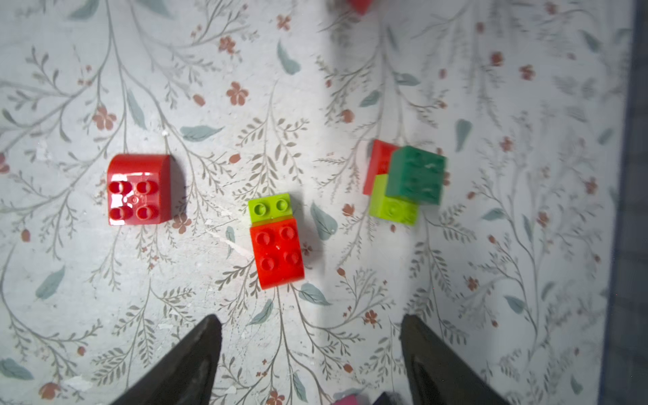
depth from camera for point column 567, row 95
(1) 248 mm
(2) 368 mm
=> 1
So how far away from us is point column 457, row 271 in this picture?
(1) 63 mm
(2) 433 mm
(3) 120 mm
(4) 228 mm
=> 4
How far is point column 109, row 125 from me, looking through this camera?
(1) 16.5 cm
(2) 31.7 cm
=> 1
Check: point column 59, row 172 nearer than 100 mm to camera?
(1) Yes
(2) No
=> 2
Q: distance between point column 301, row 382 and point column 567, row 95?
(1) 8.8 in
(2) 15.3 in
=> 2
